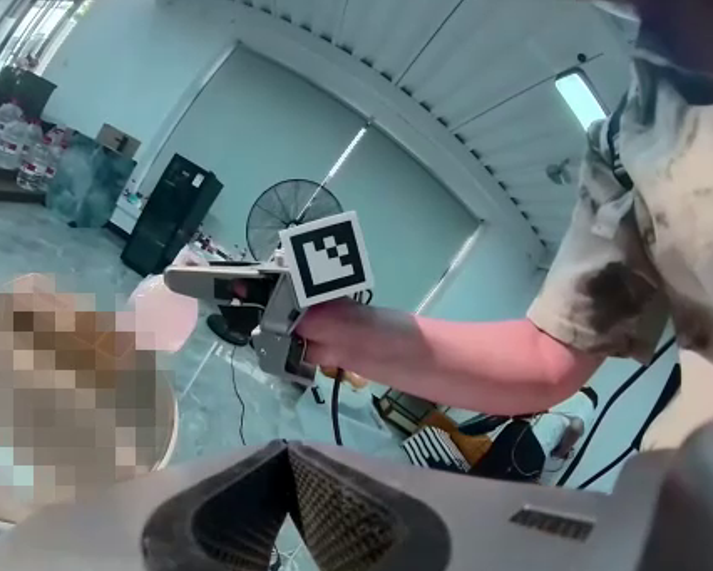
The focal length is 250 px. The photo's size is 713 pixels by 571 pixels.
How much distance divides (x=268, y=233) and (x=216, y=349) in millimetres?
1092

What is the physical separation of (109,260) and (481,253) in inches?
168.58

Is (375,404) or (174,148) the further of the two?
(375,404)

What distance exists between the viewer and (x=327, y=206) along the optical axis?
2170 mm

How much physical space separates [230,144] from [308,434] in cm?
312.2

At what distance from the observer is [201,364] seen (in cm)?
146.2

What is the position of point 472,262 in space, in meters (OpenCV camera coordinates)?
(1.551, -0.321, 3.413)

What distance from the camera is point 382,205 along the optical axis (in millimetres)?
3115

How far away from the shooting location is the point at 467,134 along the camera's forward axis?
2744mm

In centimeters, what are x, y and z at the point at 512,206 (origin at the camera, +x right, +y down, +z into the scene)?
(208.9, -104.0, 324.6)

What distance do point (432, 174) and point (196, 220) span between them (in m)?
2.857

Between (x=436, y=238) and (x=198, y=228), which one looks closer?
(x=198, y=228)

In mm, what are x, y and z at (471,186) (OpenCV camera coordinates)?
(1463, -1228, 3140)

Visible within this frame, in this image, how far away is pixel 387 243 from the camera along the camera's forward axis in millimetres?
3200

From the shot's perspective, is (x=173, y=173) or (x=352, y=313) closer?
(x=352, y=313)

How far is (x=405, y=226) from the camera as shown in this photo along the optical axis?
3.234 m

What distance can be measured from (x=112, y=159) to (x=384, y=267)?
3.293 m

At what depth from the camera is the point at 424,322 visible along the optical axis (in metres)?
0.253

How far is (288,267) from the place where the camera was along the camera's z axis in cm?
19.5

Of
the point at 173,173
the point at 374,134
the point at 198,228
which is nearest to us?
the point at 173,173

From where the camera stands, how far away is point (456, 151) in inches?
114.68

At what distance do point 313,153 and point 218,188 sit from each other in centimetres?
120.8

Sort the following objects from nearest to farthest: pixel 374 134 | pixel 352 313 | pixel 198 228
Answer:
1. pixel 352 313
2. pixel 198 228
3. pixel 374 134
